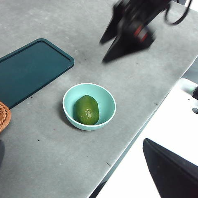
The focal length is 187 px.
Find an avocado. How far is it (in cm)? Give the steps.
Location: (86, 110)
Edges: (74, 110), (98, 110)
Size in the image = 98 - 74 = 24 px
Physical size ~ 5.6 cm
Distance = focal length * physical size / size in the image = 187 * 5.6 / 24 = 43.6 cm
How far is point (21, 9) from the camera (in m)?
0.736
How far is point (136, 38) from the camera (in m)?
0.342
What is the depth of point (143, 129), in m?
0.455
